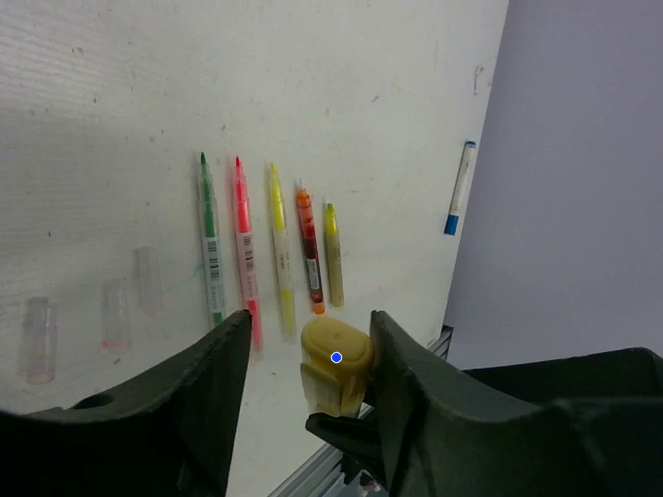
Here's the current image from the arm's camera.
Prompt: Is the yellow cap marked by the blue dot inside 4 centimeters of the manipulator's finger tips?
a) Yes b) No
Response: a) Yes

